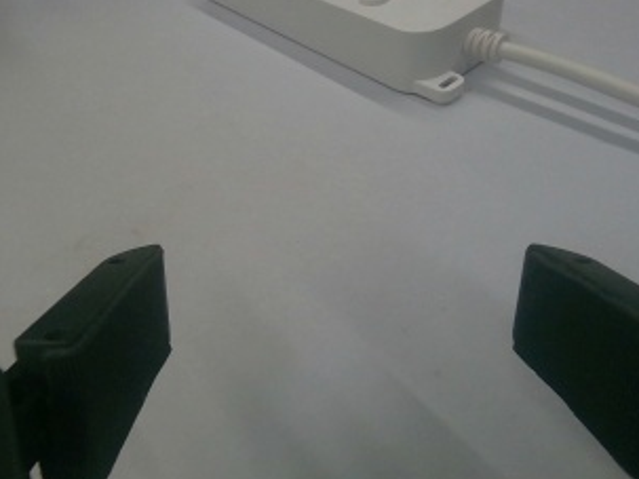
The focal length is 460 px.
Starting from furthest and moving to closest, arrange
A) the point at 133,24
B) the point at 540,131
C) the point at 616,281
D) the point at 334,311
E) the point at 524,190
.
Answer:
the point at 133,24 > the point at 540,131 > the point at 524,190 > the point at 334,311 > the point at 616,281

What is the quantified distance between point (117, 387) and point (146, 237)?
0.118 metres

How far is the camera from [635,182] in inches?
7.00

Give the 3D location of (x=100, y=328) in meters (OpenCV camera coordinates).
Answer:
(-0.032, 0.013, 0.065)

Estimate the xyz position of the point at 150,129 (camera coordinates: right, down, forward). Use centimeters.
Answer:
(-8.5, -5.5, 22.6)

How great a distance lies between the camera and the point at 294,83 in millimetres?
241

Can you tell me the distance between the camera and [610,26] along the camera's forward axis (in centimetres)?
24.8

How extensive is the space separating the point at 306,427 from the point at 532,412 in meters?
0.061

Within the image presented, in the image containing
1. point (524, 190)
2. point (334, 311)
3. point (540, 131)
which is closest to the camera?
point (334, 311)

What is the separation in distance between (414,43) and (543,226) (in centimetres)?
9.7

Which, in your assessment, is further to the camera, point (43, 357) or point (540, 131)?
point (540, 131)

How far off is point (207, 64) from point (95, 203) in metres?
0.115

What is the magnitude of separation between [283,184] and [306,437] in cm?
10.3

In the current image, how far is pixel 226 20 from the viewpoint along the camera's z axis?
298 mm

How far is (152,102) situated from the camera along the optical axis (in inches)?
9.57

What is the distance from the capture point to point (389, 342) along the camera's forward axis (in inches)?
5.62

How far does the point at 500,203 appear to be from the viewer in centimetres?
17.6

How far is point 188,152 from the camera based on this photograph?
0.696 feet

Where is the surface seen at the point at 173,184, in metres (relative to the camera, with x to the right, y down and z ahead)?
(-0.064, -0.024, 0.198)

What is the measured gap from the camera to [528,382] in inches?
5.20

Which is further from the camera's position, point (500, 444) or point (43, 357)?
point (500, 444)

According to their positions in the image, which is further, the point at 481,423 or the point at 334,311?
the point at 334,311
